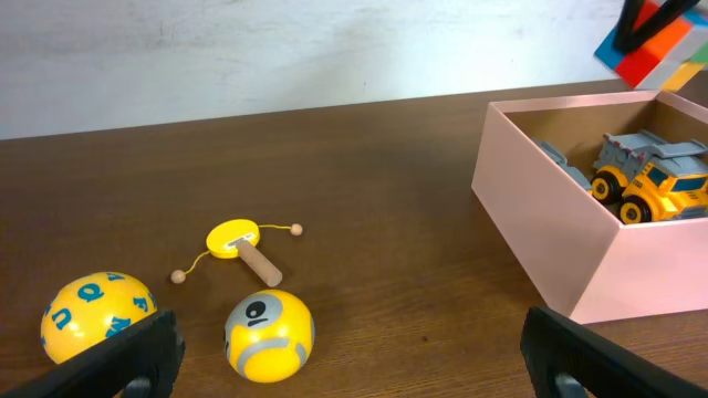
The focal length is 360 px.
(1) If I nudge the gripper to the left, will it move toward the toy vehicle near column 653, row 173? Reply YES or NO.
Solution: NO.
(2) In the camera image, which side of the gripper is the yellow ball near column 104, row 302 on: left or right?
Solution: Left.
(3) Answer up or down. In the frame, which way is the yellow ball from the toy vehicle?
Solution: Down.
